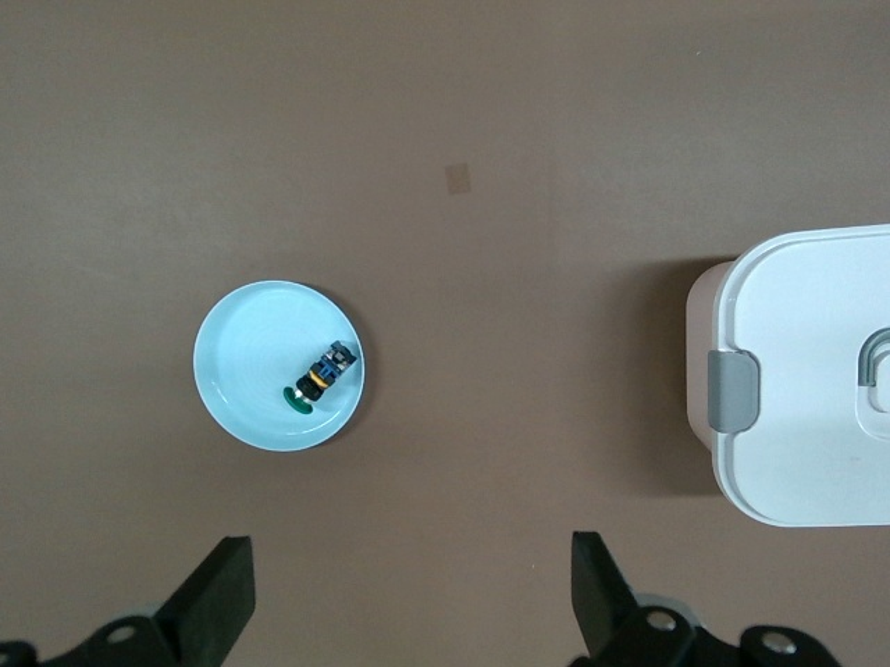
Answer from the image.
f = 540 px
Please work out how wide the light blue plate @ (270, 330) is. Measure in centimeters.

18.4

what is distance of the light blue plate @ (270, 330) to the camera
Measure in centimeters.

58.0

